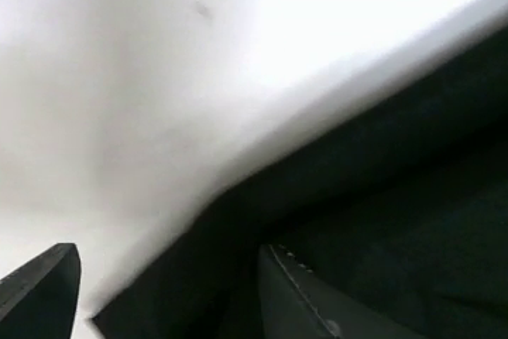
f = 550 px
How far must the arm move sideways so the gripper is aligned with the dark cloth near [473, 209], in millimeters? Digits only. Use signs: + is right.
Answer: +77
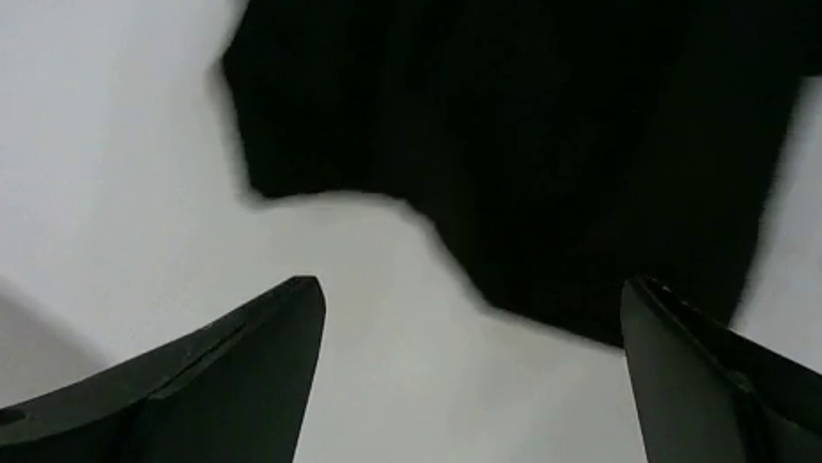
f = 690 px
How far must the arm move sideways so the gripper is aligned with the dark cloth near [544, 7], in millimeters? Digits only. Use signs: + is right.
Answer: +21
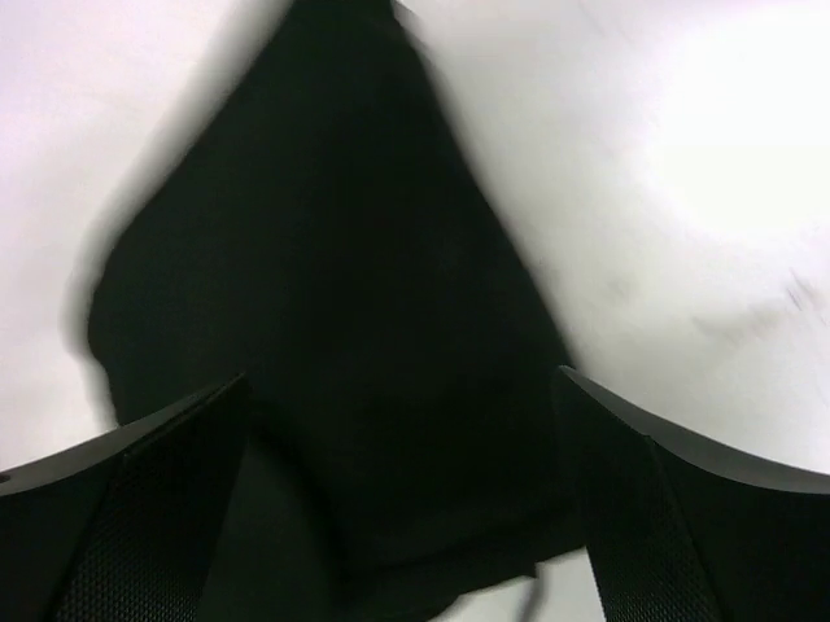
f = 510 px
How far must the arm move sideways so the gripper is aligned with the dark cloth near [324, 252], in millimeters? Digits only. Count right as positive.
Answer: -43
